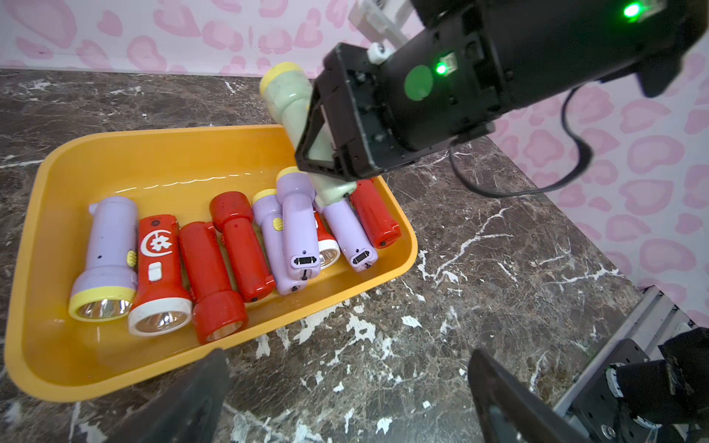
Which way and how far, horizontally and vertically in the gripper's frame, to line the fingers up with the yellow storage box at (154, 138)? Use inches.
Left: 8.8 in / up: 1.5 in
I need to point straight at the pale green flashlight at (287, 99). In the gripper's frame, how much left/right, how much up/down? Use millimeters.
Left: 48 mm / up: 79 mm
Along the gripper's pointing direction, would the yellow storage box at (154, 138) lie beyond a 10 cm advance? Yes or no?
Yes
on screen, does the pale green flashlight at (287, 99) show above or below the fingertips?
Above
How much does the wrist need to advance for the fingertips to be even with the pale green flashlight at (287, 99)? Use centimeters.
Around 16.0 cm
